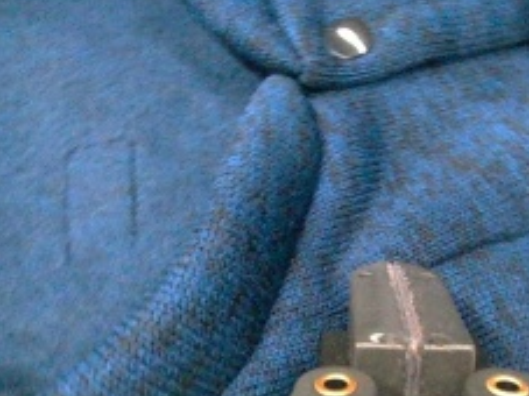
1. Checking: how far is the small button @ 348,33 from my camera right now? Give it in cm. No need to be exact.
Approximately 13 centimeters.
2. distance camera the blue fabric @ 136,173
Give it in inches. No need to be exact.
Approximately 5 inches.
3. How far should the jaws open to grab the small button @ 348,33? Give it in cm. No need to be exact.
Approximately 1 centimeter.
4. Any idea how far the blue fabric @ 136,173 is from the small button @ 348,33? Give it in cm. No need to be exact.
Approximately 7 centimeters.
